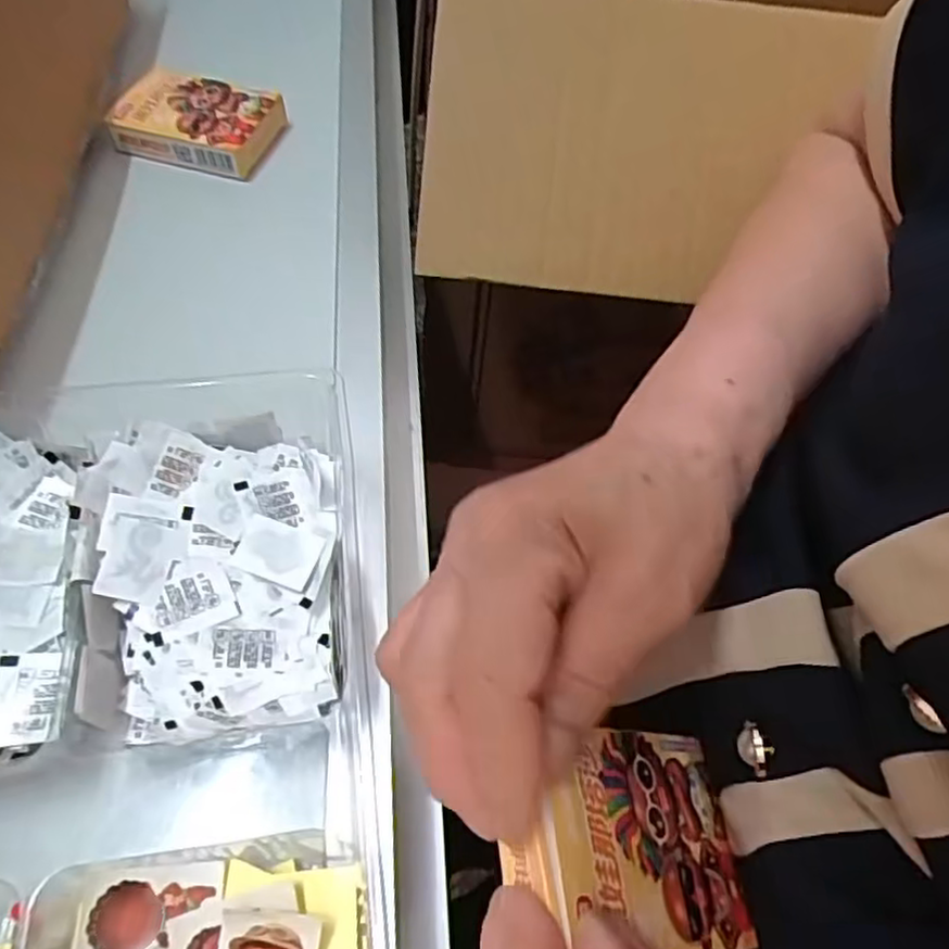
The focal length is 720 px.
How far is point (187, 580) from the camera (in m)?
0.264
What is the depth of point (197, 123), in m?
0.440
